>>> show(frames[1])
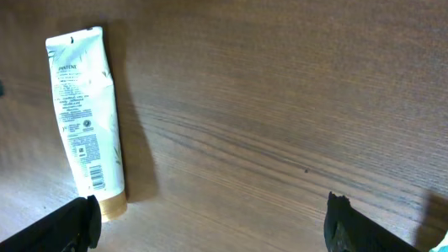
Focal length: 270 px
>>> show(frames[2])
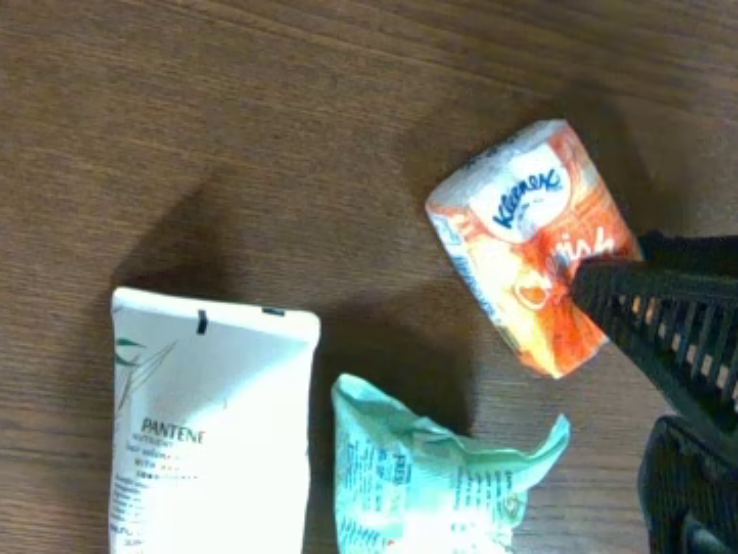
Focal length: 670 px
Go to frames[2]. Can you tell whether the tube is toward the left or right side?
left

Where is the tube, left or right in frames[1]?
left

